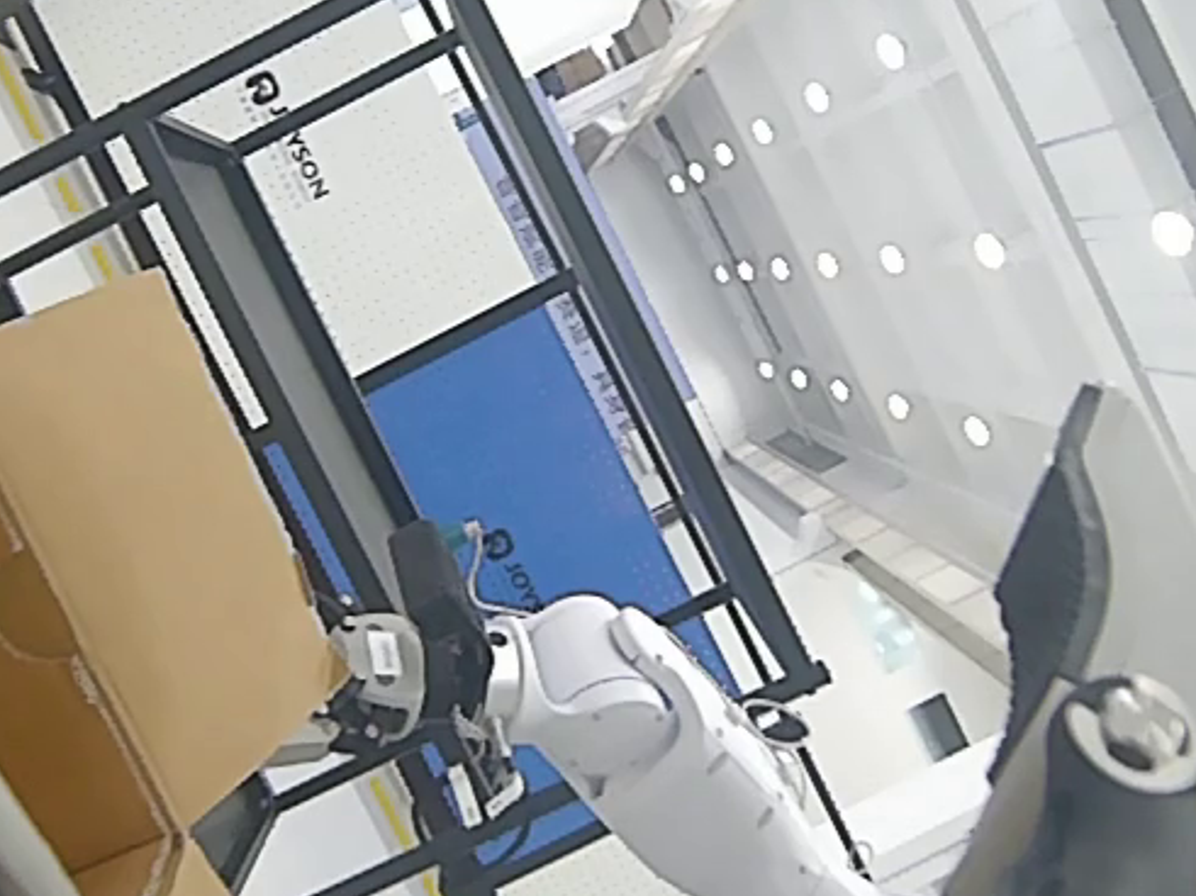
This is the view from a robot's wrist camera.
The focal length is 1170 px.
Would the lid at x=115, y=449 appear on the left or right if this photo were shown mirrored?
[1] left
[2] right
[2]

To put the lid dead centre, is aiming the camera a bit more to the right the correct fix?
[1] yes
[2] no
[2]

